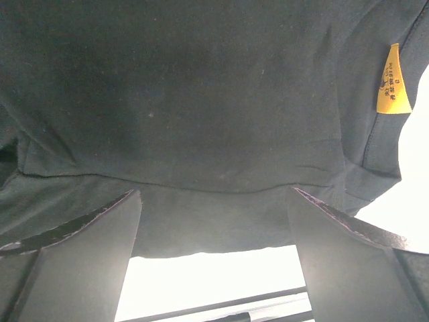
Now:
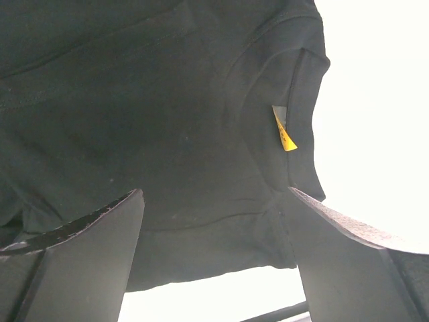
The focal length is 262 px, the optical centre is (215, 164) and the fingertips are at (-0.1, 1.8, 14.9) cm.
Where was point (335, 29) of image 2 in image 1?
out of view
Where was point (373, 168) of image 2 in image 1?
out of view
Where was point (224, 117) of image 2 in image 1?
[321, 49]
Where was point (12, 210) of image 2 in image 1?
[1, 137]
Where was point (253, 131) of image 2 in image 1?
[349, 79]
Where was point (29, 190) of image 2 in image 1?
[31, 113]
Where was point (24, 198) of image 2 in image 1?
[20, 123]
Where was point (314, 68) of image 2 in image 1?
out of view
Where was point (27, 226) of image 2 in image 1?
[24, 164]
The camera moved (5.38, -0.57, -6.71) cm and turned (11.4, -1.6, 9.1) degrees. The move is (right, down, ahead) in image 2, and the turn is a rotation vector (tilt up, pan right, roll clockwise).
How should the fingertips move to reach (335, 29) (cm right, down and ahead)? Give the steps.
In image 1: out of view, so can't triangulate
Depth by eye ~ 25.5 cm
Right of the camera ~ 11.8 cm
Down from the camera ~ -13.3 cm
From the fingertips = (right, down, depth) - fingertips = (11.8, -13.3, 25.5) - (-0.1, 1.8, 14.9) = (11.9, -15.1, 10.6) cm
Between the fingers? no
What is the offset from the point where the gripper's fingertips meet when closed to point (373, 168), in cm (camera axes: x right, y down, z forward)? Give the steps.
In image 1: out of view, so can't triangulate
Depth by eye ~ 30.9 cm
Right of the camera ~ 18.9 cm
Down from the camera ~ 0.5 cm
From the fingertips = (right, down, depth) - fingertips = (18.9, 0.5, 30.9) - (-0.1, 1.8, 14.9) = (19.0, -1.3, 16.0) cm
Between the fingers? no
